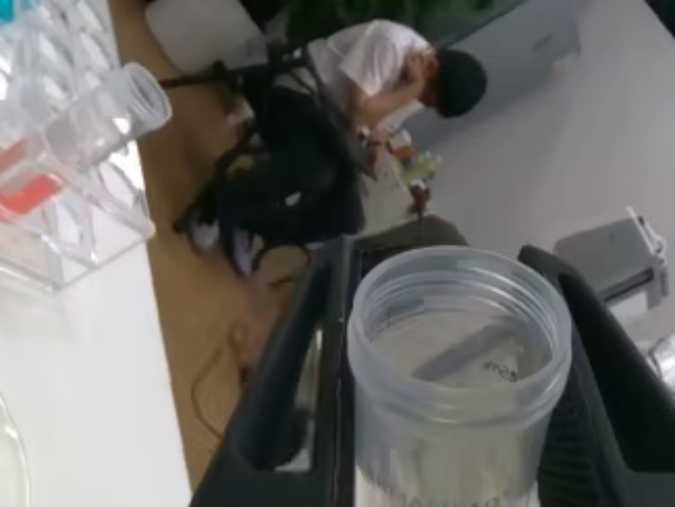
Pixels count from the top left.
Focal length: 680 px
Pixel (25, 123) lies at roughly 0.44 m from the camera.
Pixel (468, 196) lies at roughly 3.64 m from the camera.
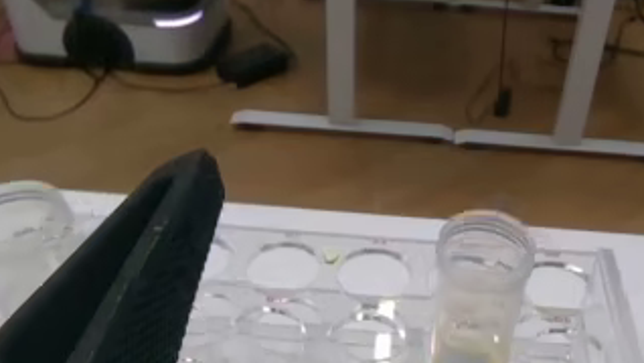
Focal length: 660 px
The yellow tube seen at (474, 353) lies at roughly 0.22 m from the camera.
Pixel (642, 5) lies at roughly 2.53 m from the camera.
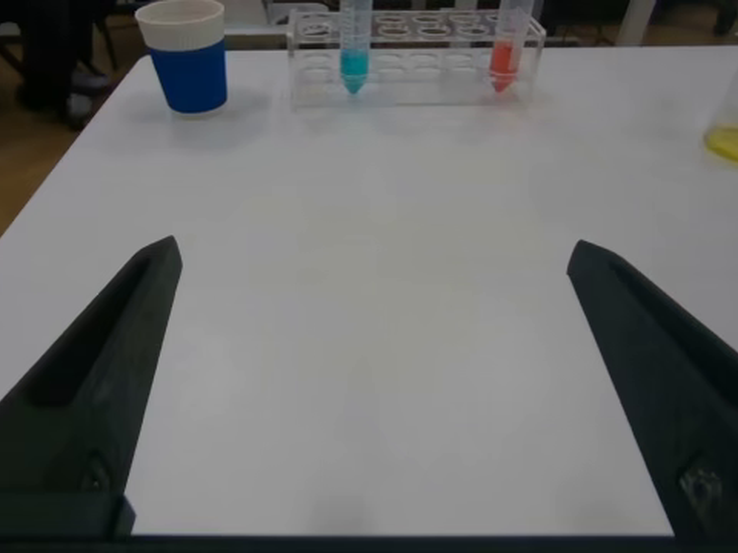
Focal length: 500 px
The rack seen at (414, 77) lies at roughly 0.53 m from the camera.
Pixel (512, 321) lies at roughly 0.30 m from the camera.
